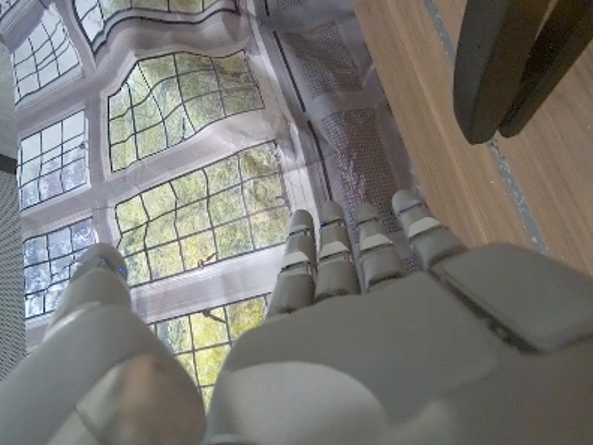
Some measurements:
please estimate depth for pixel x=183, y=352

Relative to the camera, pixel x=183, y=352 sits at a depth of 54.4 centimetres.

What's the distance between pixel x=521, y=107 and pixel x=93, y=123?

The distance of pixel x=521, y=107 from pixel x=93, y=123 is about 74.6 centimetres.

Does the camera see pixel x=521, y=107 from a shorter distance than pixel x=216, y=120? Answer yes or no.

Yes

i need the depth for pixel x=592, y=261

From the viewpoint of this photo, pixel x=592, y=261 is 22.9 centimetres away.

